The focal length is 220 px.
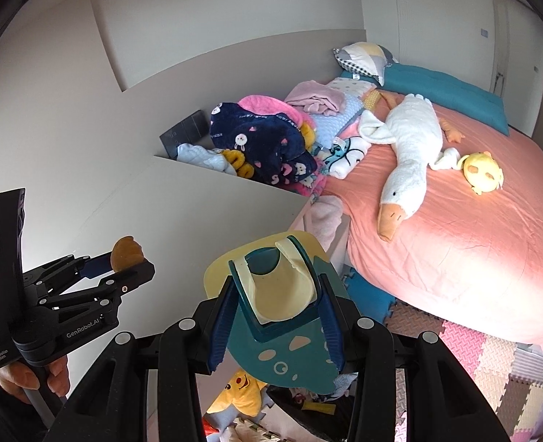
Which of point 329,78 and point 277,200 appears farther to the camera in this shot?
point 329,78

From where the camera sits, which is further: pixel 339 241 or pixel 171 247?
pixel 339 241

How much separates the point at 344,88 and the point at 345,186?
824 mm

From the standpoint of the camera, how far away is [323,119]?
2.403 ft

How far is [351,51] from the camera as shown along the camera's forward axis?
120.3 cm

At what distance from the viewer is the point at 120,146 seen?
47.5 cm

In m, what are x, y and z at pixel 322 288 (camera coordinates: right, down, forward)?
(0.024, 0.032, 0.100)

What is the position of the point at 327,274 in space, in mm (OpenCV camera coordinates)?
(34, 32, 130)

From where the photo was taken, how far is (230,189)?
38.5cm

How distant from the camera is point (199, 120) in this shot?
0.651 meters

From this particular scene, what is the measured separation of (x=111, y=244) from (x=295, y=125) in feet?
1.708

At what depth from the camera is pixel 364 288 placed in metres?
0.945

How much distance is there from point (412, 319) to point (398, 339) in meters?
1.003

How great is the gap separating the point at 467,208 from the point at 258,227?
0.765 meters

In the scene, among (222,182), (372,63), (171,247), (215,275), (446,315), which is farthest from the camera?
(372,63)

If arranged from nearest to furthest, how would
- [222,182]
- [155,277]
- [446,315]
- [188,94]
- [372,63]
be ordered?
[155,277] < [222,182] < [188,94] < [446,315] < [372,63]

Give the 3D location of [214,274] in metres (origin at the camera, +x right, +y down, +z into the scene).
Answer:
(-0.037, 0.034, 0.138)

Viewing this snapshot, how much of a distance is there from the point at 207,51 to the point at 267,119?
1.145ft

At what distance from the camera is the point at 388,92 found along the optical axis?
1215mm

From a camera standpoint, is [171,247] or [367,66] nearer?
[171,247]

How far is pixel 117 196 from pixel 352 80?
4.926 ft

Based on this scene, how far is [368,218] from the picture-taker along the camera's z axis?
66.2cm

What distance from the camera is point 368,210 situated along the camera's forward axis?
26.05 inches
